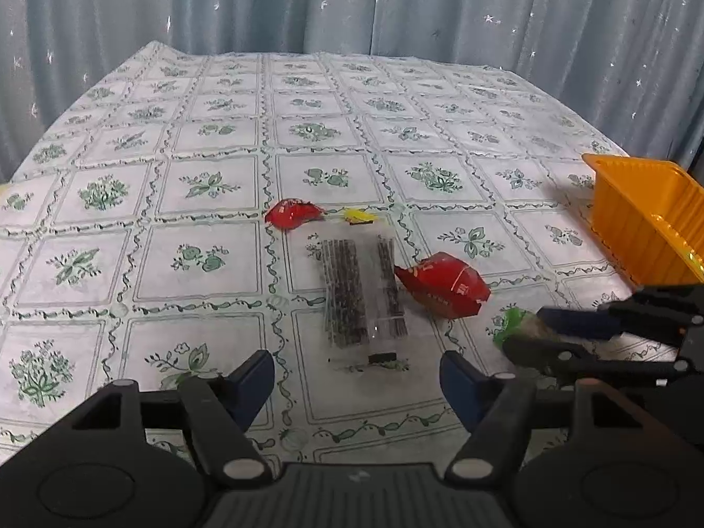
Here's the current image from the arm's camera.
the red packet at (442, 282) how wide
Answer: 4.3cm.
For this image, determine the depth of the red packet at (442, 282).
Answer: 20.8cm.
